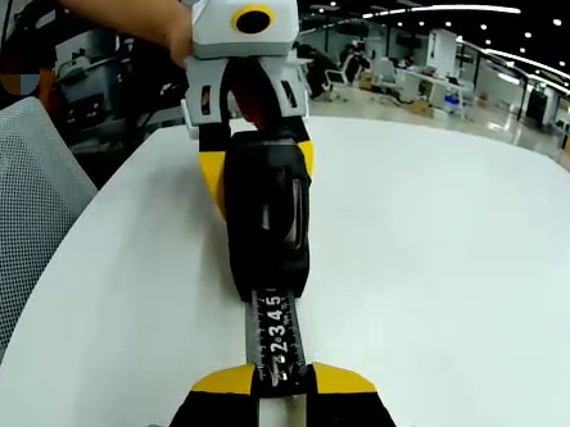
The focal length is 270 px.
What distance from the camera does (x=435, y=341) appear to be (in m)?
0.13

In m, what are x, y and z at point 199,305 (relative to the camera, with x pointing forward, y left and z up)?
(0.159, 0.054, -0.058)

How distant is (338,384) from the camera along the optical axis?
8.1 centimetres

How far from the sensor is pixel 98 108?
996mm

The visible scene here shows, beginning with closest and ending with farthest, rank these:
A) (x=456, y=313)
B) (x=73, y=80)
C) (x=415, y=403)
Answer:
(x=415, y=403), (x=456, y=313), (x=73, y=80)

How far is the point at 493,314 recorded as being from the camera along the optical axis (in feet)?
0.47

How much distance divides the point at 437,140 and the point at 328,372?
53.4 cm

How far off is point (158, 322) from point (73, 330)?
66mm

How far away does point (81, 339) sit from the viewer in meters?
0.12

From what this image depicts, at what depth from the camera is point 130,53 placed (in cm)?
92.6

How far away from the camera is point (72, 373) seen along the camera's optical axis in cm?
10.1

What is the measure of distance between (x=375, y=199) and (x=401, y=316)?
148 mm

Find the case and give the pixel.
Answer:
(266,218)

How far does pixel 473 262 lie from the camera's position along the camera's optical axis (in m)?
0.19

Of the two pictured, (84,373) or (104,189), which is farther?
(104,189)

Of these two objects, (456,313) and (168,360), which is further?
(456,313)

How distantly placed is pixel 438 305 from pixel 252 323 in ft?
0.41

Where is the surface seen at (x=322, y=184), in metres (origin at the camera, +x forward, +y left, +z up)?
(0.303, -0.043, 0.033)
